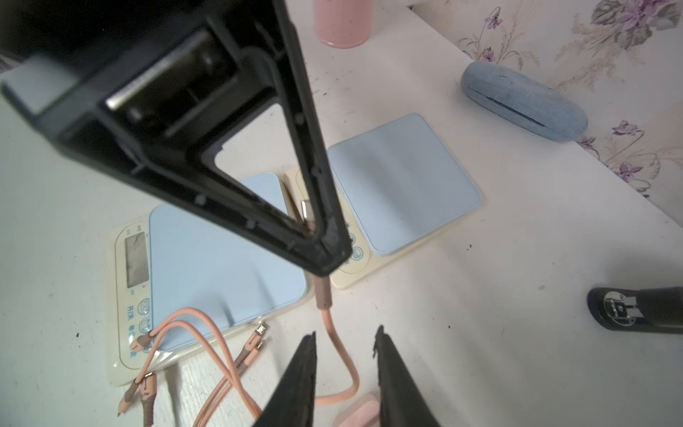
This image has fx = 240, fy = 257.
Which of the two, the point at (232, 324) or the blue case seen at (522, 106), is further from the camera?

the blue case seen at (522, 106)

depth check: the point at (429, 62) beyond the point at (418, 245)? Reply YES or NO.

YES

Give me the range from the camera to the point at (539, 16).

30.8cm

